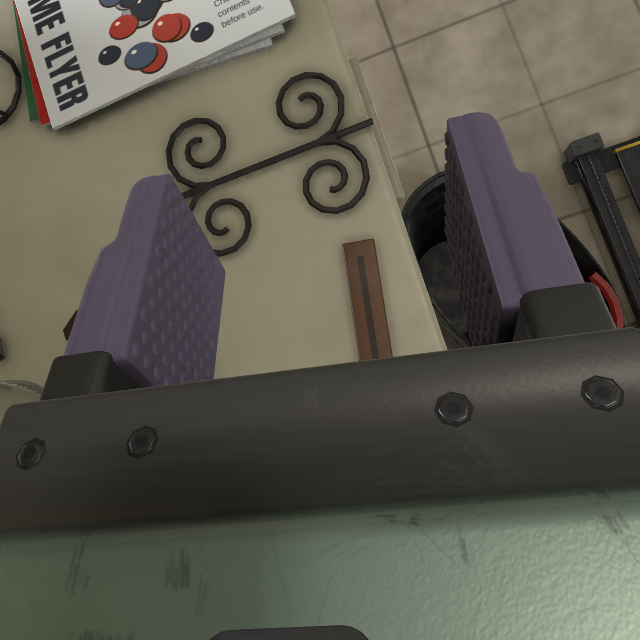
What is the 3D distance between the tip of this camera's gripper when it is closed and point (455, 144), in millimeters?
39

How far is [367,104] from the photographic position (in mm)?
495

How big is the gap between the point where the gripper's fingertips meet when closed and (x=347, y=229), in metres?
0.331

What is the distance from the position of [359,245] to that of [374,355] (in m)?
0.101

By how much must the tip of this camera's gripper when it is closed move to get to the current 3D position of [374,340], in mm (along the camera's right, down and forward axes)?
(49, 48, 307)

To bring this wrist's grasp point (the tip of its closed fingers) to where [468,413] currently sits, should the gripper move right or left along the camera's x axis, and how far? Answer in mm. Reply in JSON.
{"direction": "right", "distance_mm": 19}

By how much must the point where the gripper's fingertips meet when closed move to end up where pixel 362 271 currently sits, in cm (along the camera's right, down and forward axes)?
(3.9, -1.4, 31.4)

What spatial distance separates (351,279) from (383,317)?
0.148 ft

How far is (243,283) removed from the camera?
46.6 cm

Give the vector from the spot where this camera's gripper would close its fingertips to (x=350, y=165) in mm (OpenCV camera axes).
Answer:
(29, -115, 331)

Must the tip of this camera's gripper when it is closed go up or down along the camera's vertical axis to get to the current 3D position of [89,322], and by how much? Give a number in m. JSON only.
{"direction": "down", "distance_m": 0.030}

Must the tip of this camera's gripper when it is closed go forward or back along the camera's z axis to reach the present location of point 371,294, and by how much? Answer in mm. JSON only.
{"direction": "forward", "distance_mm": 311}

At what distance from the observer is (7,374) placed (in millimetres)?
499

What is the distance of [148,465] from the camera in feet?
0.220

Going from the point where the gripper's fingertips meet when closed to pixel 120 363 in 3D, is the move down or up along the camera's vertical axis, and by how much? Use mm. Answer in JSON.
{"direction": "down", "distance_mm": 38}

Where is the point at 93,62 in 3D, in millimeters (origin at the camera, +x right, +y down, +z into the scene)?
(-231, -262, 499)

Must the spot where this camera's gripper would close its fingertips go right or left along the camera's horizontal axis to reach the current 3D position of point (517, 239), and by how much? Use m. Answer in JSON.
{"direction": "right", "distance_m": 0.034}

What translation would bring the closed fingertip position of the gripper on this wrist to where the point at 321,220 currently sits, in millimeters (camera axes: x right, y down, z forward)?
(2, -63, 331)

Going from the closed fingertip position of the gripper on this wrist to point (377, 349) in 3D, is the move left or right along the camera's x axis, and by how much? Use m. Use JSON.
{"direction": "right", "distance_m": 0.051}

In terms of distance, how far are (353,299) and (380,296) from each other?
0.080 feet
